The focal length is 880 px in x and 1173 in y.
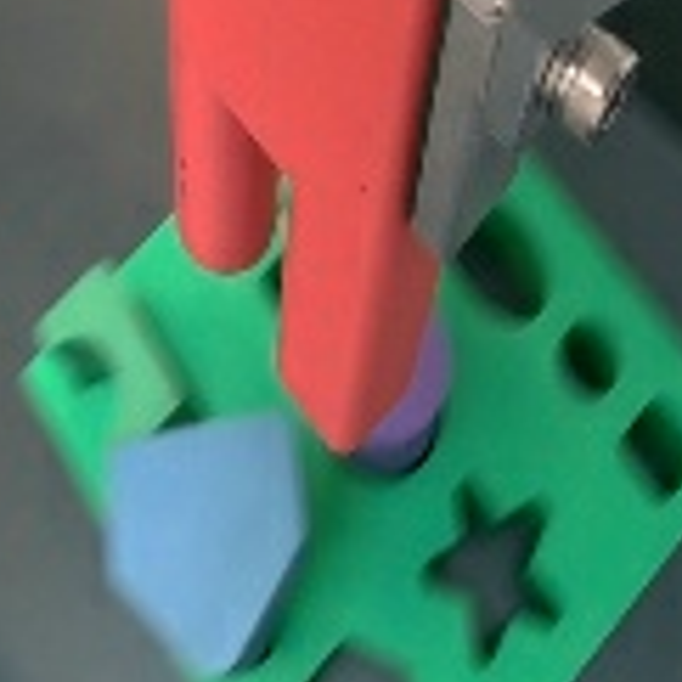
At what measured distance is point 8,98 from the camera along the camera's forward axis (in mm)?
489

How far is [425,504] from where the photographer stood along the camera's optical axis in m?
0.389

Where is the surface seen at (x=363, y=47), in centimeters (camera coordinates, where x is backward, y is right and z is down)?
(-11.8, 0.3, -3.0)

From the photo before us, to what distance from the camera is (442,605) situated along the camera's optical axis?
0.380 meters

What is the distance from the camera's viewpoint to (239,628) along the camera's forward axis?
11.09 inches

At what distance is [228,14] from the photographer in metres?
0.140

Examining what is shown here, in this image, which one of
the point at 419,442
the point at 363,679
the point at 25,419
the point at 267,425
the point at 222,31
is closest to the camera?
the point at 222,31

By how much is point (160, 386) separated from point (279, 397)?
6.6 cm

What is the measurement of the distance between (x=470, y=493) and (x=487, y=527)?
0.014 meters

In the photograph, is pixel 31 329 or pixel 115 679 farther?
pixel 31 329

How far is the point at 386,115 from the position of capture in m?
0.122

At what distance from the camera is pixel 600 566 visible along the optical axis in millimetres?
383

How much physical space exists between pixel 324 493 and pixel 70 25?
26.6 cm

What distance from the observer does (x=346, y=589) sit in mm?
382

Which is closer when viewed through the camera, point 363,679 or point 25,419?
point 363,679

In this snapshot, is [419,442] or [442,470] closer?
[419,442]

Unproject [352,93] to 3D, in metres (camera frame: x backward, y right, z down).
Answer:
(-0.126, 0.002, -0.027)

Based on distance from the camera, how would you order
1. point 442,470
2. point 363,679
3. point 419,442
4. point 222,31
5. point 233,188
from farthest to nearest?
point 363,679
point 442,470
point 419,442
point 233,188
point 222,31

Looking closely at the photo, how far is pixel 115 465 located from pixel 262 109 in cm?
17.0

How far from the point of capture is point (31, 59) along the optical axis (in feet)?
1.622

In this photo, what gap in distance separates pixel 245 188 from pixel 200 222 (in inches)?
0.53

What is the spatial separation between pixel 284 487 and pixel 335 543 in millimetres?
101

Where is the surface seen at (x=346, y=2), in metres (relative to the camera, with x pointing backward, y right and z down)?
(-0.117, 0.001, -0.034)
